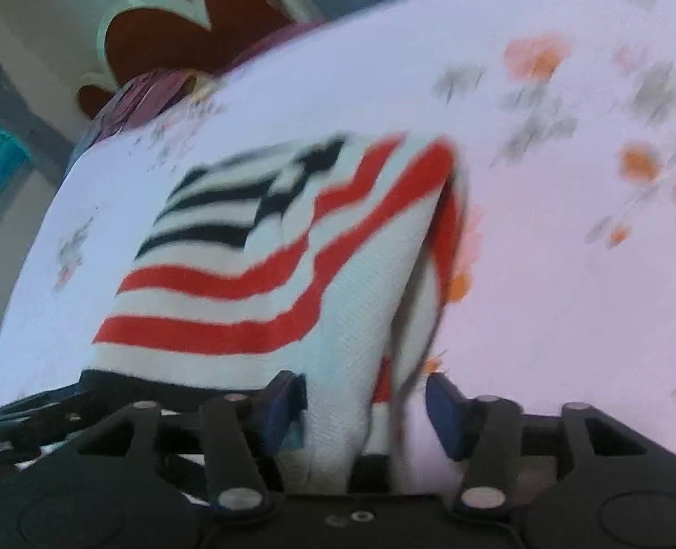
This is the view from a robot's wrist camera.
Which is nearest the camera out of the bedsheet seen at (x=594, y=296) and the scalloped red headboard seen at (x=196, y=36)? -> The bedsheet sits closer.
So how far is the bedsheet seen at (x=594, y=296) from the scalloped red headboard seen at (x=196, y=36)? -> Straight line: 1850 millimeters.
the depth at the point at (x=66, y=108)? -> I'd estimate 1836 millimeters.
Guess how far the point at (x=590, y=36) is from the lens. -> That's 225 millimeters.
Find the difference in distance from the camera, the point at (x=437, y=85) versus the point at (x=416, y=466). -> 133 millimeters, approximately.
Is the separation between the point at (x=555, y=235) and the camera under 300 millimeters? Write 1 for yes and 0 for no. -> 1
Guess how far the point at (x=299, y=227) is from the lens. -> About 197 millimeters from the camera.
